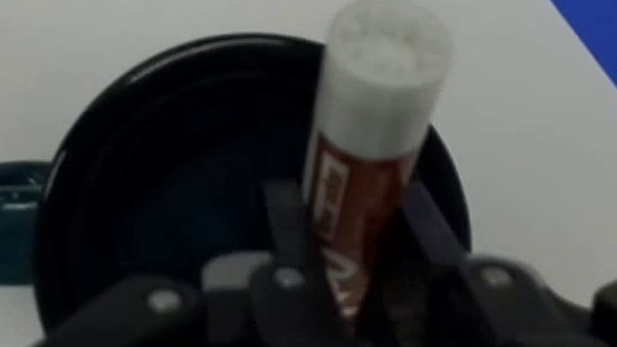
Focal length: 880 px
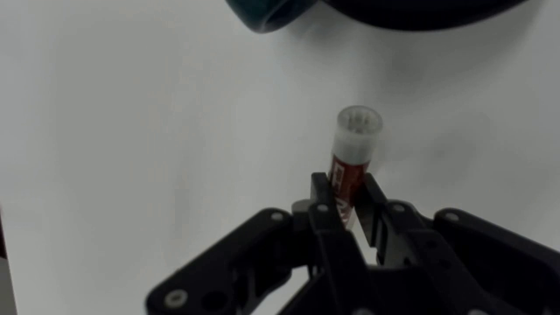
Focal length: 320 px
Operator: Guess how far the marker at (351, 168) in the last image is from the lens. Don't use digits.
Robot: fourteen centimetres
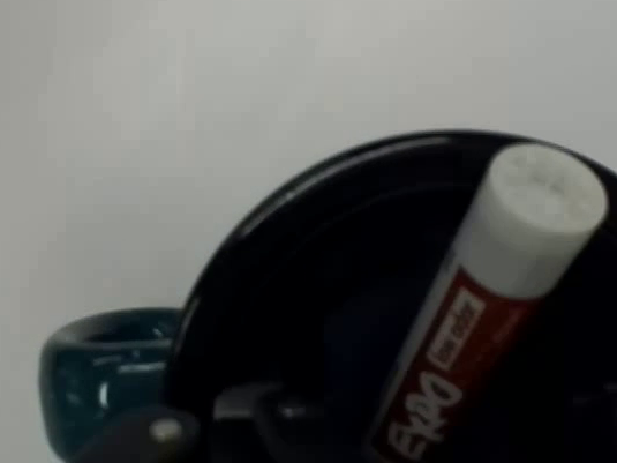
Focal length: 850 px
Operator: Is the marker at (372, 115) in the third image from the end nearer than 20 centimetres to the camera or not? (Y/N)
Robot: Y
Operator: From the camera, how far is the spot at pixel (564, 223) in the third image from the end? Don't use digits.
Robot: thirty-one centimetres
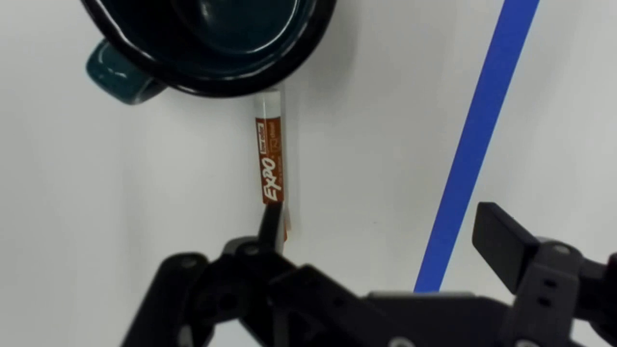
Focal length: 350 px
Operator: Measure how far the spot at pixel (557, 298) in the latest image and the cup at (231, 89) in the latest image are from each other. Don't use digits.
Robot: fourteen centimetres
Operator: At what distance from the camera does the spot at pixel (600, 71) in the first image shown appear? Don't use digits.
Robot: thirty-one centimetres
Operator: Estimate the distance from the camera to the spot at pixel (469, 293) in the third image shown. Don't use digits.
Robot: fifteen centimetres
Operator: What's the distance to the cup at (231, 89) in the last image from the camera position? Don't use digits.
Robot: sixteen centimetres
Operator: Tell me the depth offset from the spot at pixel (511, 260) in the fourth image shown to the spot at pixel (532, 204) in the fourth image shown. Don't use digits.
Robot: seventeen centimetres
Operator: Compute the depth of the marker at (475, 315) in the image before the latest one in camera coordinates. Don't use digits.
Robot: fifteen centimetres
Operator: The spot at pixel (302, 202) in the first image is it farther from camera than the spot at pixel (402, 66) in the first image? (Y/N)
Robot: Y
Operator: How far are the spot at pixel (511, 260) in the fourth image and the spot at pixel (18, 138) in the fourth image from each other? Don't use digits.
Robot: thirty centimetres
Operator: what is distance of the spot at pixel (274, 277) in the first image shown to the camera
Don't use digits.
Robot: thirteen centimetres
